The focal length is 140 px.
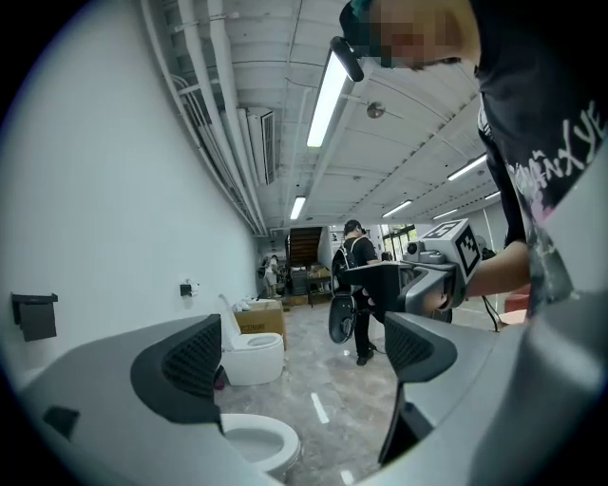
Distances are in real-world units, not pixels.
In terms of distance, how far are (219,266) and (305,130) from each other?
2250 millimetres

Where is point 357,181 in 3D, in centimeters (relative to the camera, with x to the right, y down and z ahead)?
(112.2, -135.9, 290.4)

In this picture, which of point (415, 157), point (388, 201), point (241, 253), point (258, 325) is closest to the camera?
point (258, 325)

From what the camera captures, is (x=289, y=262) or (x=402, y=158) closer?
(x=402, y=158)

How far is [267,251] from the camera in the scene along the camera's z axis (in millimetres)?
5135

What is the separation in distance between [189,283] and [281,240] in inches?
170.62

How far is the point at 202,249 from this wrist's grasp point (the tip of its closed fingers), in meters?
1.80

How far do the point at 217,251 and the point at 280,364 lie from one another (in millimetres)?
1653

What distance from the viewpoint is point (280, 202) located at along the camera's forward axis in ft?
11.77

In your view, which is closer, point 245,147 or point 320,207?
point 245,147

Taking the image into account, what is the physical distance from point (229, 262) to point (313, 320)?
2.10 m

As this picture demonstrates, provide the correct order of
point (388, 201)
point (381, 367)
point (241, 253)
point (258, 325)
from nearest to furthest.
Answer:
point (381, 367), point (258, 325), point (241, 253), point (388, 201)

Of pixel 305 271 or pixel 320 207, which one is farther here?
pixel 305 271

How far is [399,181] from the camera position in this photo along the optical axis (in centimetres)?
285.7

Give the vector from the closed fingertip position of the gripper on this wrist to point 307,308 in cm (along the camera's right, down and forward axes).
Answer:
(1.9, 181.4, 377.6)

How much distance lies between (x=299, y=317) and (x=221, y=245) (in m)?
2.38

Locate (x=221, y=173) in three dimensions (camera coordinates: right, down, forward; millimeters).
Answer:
(-1266, -1059, 1846)

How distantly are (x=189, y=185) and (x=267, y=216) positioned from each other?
3136mm

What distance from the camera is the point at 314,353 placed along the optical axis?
161.7 centimetres

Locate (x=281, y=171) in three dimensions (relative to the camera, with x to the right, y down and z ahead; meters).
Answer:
(-0.451, -1.327, 2.445)

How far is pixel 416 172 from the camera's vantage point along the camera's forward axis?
8.184ft

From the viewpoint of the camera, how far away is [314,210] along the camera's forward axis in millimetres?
4120

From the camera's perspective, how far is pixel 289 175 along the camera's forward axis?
2.41m

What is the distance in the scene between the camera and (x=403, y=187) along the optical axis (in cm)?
309.1

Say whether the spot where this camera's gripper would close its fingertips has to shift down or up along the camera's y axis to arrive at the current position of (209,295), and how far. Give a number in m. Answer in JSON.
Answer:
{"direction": "down", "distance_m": 0.558}

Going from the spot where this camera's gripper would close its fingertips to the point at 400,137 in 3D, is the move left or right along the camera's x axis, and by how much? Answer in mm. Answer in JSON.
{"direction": "right", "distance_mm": 1435}

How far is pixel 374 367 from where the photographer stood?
111.3cm
